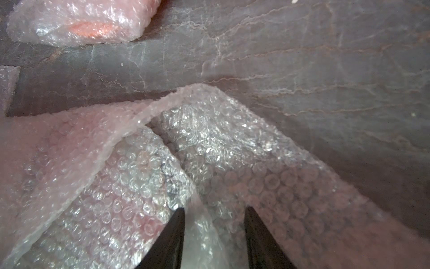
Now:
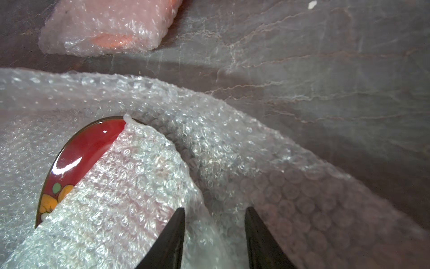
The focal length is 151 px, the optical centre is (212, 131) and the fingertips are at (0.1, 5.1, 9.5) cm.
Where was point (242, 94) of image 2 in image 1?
[227, 87]
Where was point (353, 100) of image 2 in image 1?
[333, 93]
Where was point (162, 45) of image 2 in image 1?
[145, 36]
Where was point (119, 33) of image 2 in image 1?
[97, 21]
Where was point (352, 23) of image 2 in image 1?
[333, 18]
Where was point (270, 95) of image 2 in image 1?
[254, 88]
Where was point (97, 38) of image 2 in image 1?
[74, 26]
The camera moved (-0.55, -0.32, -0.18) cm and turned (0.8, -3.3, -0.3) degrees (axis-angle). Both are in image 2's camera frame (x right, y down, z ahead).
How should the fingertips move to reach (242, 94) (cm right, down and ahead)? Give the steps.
In image 1: (227, 87)
Lens distortion: small
Corrected for the turn = (227, 87) rotated by (-0.8, 3.3, 0.3) degrees = (236, 89)
Shift in x = 236 − 242 = -6 px, too small to triangulate
Estimated depth ≈ 12.7 cm
Right of the camera = (x − centre x) × depth ÷ focal length = (242 − 212) × 12.7 ÷ 151 = 2.5 cm
Down from the camera = (y − centre y) × depth ÷ focal length = (94 − 131) × 12.7 ÷ 151 = -3.1 cm
Offset = (right, down, depth) − fingertips = (2.5, -3.1, 12.7) − (0.1, 5.1, 9.5) = (2.4, -8.2, 3.2) cm
Between the fingers? no
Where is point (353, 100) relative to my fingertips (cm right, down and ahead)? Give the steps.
In image 1: (333, 93)
Lens distortion: small
Corrected for the turn = (333, 93) rotated by (-0.8, 3.3, 0.3) degrees = (348, 94)
Shift in y = 94 − 100 = -6 px, too small to triangulate
Estimated depth ≈ 10.3 cm
Right of the camera = (x − centre x) × depth ÷ focal length = (353 − 212) × 10.3 ÷ 151 = 9.6 cm
Down from the camera = (y − centre y) × depth ÷ focal length = (100 − 131) × 10.3 ÷ 151 = -2.1 cm
Offset = (right, down, depth) − fingertips = (9.6, -2.1, 10.3) − (0.1, 5.1, 9.5) = (9.5, -7.2, 0.8) cm
Between the fingers? no
